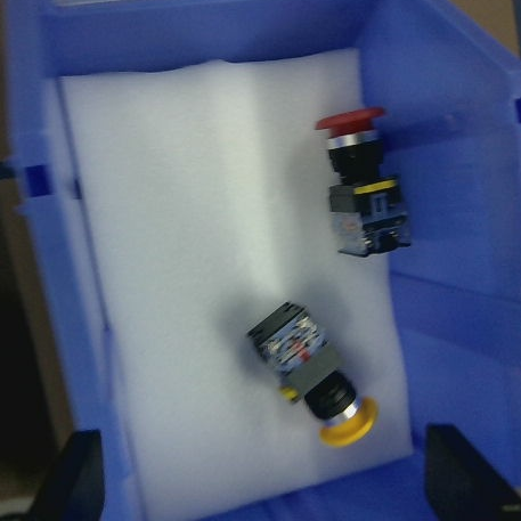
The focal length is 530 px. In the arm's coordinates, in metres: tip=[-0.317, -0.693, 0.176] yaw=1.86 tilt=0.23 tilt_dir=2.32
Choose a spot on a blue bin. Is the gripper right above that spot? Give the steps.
Blue bin: at (473, 284)
Going straight down, the gripper lands at: (190, 348)
Offset right in the image ~ 0.129 m
Offset up in the image ~ 0.037 m
Image right, in the arm's axes = (cos(yaw), sin(yaw)) = (cos(1.86), sin(1.86)) = (-0.285, 0.958)
Image up, in the arm's axes = (-sin(yaw), cos(yaw)) = (-0.958, -0.285)
Move = offset right * image right + offset up * image up = 0.129 * (-0.285, 0.958) + 0.037 * (-0.958, -0.285) = (-0.072, 0.113) m
New position = tip + move = (-0.317, -0.693) + (-0.072, 0.113) = (-0.389, -0.580) m
Length of the move = sqrt((-0.072)**2 + 0.113**2) = 0.134 m
Lined up (within 0.02 m)? 0.134 >= 0.02, so no
